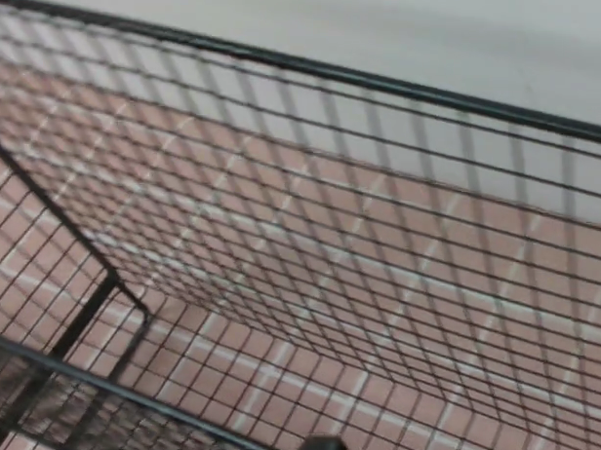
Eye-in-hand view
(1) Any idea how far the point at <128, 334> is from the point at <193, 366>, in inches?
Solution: Around 2 inches.
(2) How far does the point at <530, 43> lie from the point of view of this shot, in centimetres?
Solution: Around 38 centimetres.
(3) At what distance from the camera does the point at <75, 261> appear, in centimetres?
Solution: Around 56 centimetres.
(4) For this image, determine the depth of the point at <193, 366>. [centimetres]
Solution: Around 49 centimetres.
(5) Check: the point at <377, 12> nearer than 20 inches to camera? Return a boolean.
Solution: True
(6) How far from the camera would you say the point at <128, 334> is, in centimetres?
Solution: Around 52 centimetres.
